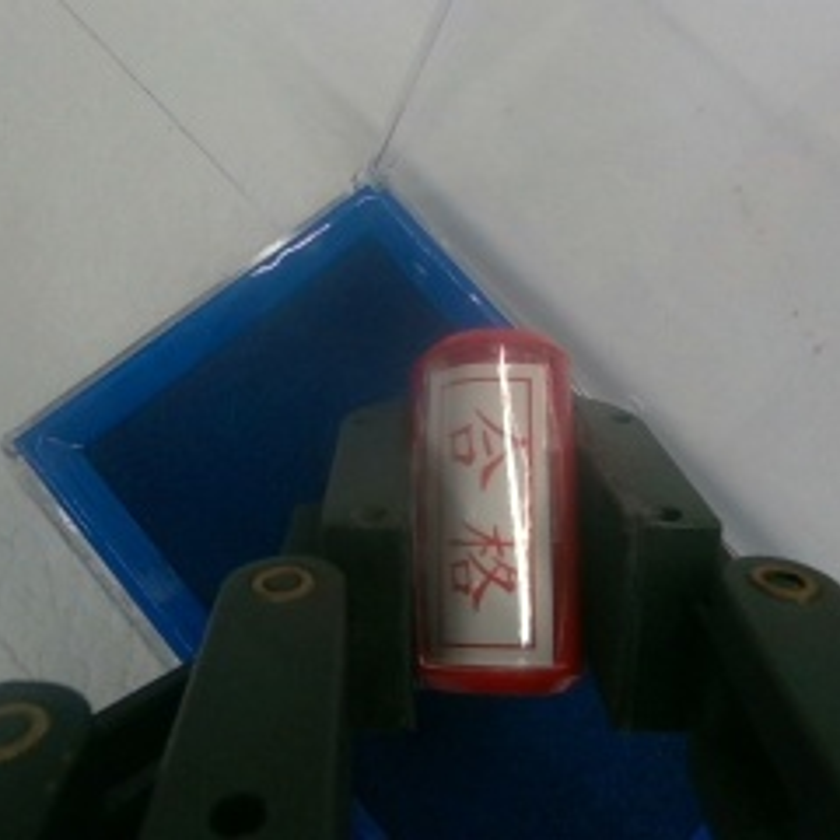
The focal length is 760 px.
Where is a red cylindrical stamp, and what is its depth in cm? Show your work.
Position in the image: (495, 404)
Edges: (489, 330), (499, 690)
Size in pixels = √((499 - 489)² + (690 - 330)²) = 360 px
Actual size ≈ 4.2 cm
Depth = focal length × actual size / size in pixels = 760 × 4.2 / 360 = 8.9 cm
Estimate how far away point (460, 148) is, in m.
0.171
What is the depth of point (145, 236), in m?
0.160
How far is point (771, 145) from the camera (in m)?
0.178
